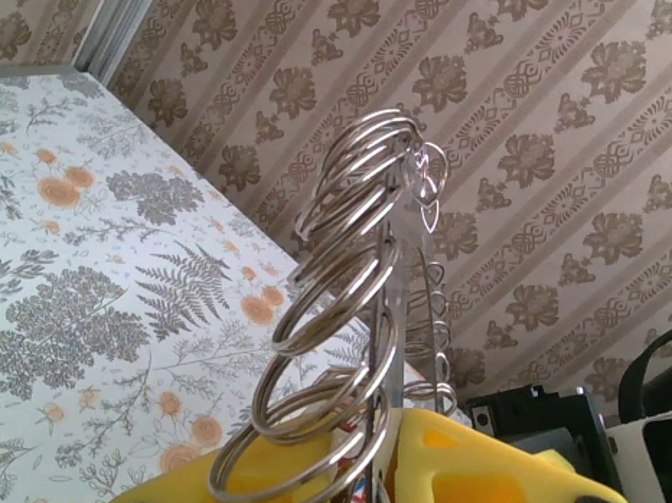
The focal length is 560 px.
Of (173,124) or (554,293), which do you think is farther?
(173,124)

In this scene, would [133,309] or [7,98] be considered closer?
[133,309]

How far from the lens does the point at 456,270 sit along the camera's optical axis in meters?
0.748

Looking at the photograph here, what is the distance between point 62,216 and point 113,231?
5.0 centimetres

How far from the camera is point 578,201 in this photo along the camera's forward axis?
26.39 inches

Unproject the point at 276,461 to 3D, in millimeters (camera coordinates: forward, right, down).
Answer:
(75, -8, 28)

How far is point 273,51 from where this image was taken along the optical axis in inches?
28.77

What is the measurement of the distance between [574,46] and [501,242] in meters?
0.248

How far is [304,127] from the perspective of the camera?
0.751 m

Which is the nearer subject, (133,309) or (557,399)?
(557,399)

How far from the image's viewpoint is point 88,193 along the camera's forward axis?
60.0cm

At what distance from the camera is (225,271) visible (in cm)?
65.3

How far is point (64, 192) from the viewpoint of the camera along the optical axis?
579mm

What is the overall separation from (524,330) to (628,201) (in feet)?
0.697

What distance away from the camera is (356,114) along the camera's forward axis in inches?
28.43

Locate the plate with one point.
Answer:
(394,317)

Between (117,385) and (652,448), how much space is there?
1.281 ft

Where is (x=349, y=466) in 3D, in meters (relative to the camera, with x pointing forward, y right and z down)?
(0.071, 0.002, 0.027)
